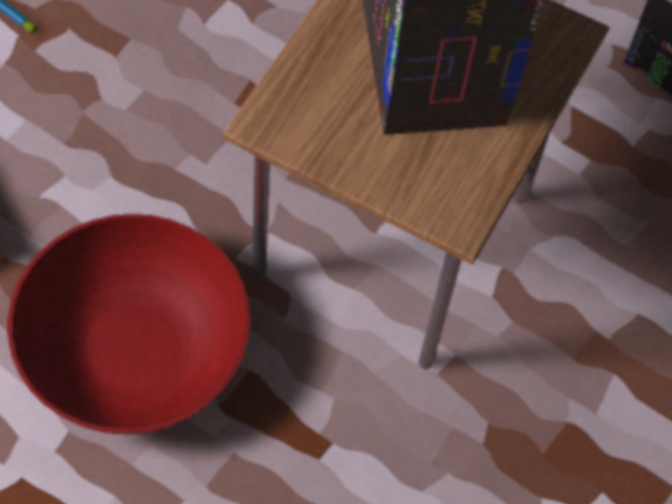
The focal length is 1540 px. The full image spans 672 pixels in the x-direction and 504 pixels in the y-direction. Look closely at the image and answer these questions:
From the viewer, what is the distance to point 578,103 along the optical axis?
3.652ft

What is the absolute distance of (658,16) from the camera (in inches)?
42.07

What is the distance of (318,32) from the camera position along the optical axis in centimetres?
89.6

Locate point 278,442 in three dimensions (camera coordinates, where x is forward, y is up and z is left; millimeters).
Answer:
(981, -121, 37)

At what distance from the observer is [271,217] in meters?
1.056

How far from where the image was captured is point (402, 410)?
0.995 meters

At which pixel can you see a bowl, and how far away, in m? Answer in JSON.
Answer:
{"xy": [128, 323], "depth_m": 1.008}

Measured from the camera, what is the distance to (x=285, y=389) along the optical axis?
0.998 metres

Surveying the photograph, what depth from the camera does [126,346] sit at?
100.1 cm

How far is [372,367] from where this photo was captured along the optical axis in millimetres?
1008

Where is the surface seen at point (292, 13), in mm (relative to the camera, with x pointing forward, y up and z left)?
(1137, 177, 32)
